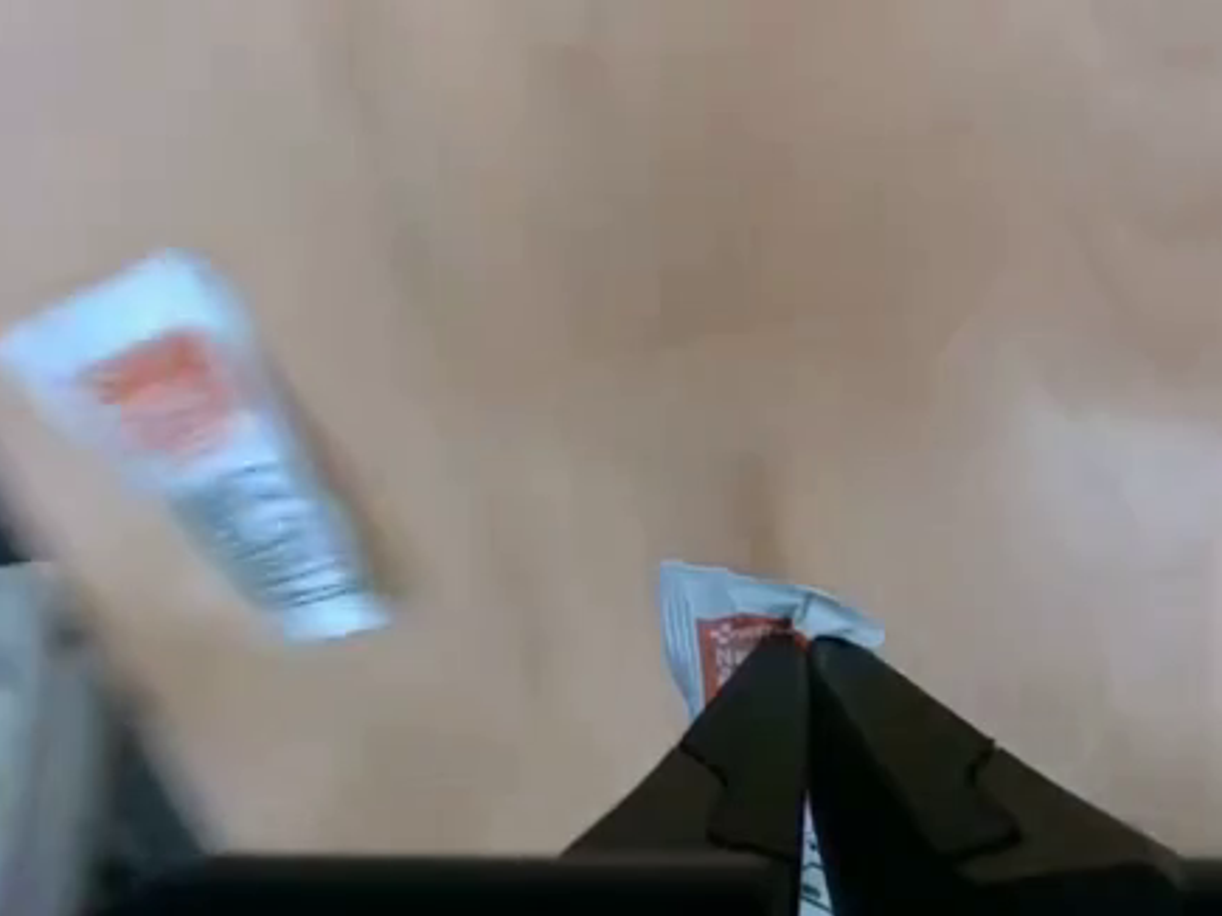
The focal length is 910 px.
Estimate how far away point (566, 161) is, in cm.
11.3
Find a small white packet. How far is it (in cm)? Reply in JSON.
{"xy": [133, 361], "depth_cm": 13.4}
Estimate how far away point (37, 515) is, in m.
0.149
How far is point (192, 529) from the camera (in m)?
0.146
